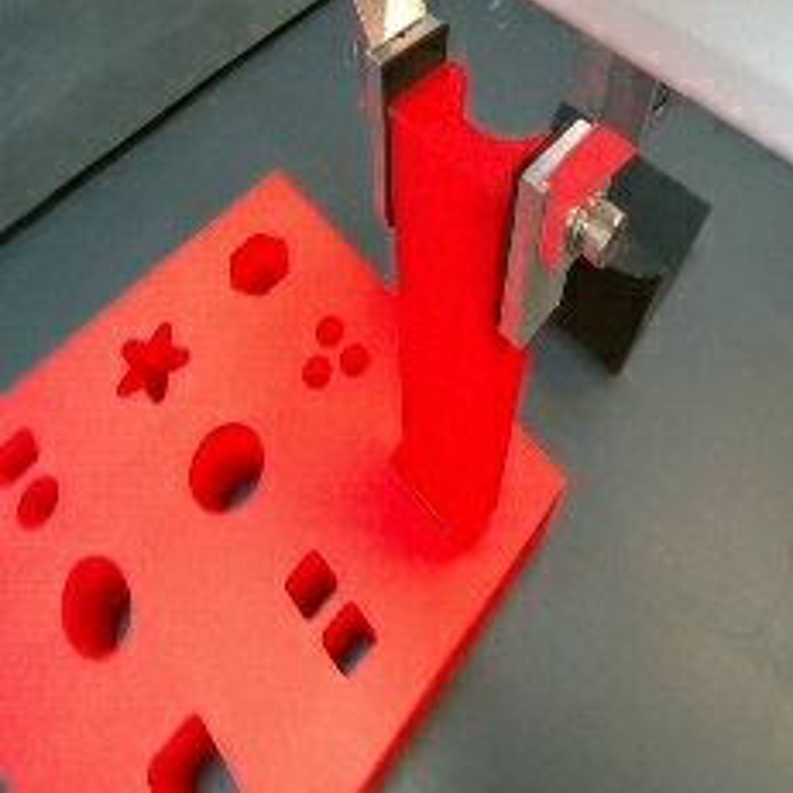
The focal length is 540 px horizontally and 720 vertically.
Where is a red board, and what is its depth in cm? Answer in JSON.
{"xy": [207, 602], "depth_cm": 22.9}
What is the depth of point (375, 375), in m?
0.276
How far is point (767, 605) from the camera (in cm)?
27.7
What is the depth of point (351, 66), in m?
0.461
